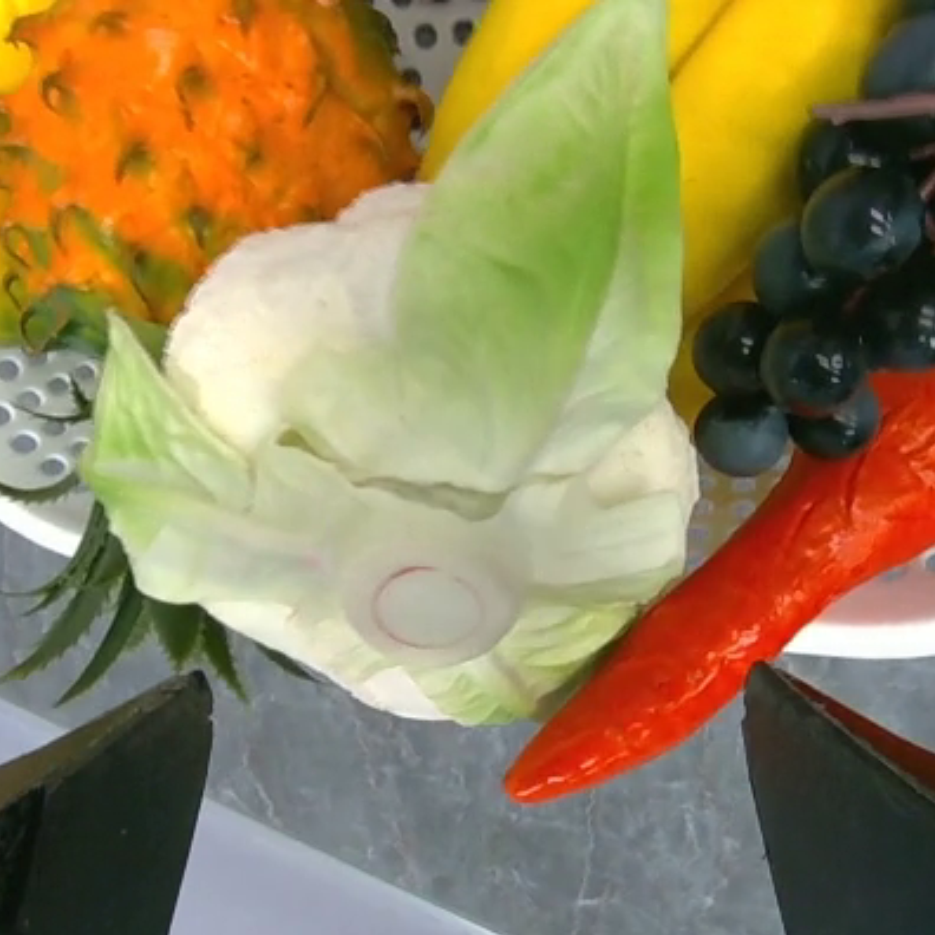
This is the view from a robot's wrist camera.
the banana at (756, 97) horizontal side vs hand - right
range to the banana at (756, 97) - 6.5 inches
